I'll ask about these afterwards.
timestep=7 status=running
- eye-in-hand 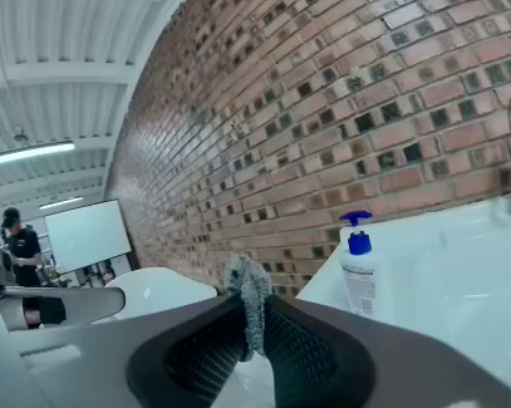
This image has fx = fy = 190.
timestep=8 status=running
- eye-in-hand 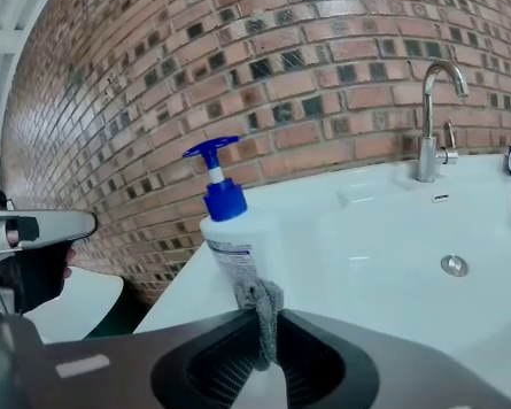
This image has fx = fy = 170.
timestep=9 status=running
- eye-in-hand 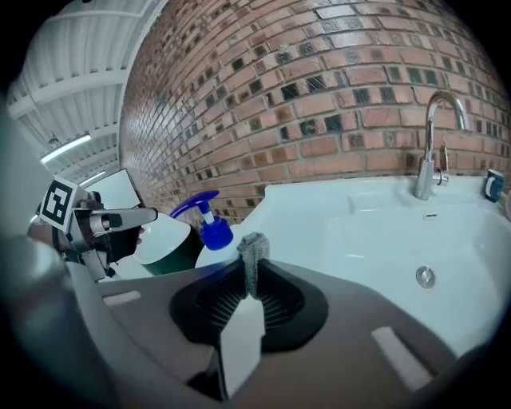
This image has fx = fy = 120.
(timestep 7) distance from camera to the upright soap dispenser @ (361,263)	0.213 m
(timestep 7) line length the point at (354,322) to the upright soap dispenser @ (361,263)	0.167 m
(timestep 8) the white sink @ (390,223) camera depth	0.262 m
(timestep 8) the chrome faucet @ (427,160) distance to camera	0.285 m
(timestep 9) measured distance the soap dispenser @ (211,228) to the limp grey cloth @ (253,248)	0.042 m
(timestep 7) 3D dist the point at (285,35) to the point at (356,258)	0.736 m
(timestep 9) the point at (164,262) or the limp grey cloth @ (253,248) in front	the limp grey cloth @ (253,248)
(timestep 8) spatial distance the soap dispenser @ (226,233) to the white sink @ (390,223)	0.301 m
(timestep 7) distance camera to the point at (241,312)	0.098 m
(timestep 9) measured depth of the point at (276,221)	0.331 m
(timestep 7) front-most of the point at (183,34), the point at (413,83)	the point at (413,83)
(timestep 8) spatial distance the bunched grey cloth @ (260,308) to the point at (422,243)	0.307 m
